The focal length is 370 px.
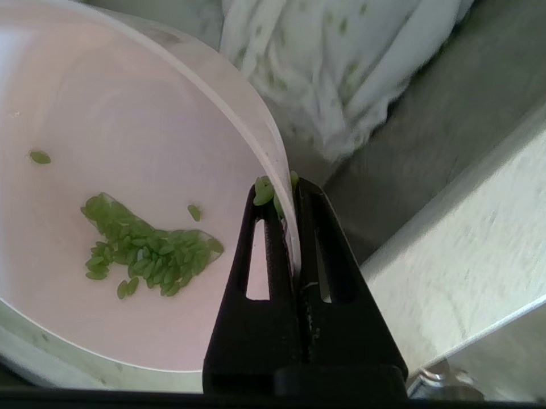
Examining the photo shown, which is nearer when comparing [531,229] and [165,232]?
[165,232]

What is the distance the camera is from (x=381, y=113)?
0.41m

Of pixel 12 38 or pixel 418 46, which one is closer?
pixel 12 38

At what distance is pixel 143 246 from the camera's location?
171 millimetres

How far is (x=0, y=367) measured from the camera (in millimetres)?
459

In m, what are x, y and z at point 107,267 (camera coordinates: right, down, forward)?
(-0.080, 0.030, 0.172)

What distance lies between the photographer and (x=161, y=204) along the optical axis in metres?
0.17

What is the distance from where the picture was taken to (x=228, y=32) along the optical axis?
0.41m

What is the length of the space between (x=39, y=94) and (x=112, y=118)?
0.092 ft

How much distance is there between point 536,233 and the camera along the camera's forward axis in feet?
0.78

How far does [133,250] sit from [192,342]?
0.170 ft

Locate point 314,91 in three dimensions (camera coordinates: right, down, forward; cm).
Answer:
(4.5, -12.7, 41.4)

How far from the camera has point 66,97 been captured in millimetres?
141

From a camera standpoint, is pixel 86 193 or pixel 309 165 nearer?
pixel 86 193

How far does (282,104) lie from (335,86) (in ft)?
0.20

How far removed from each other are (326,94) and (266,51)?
83mm

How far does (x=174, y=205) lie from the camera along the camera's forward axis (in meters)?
0.17

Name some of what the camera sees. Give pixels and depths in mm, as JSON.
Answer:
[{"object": "bowl", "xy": [57, 142], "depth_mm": 153}]
